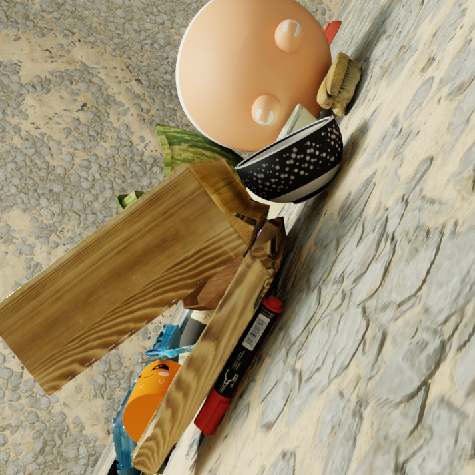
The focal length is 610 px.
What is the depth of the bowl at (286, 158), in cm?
66.7
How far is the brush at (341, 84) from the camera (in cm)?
87.5
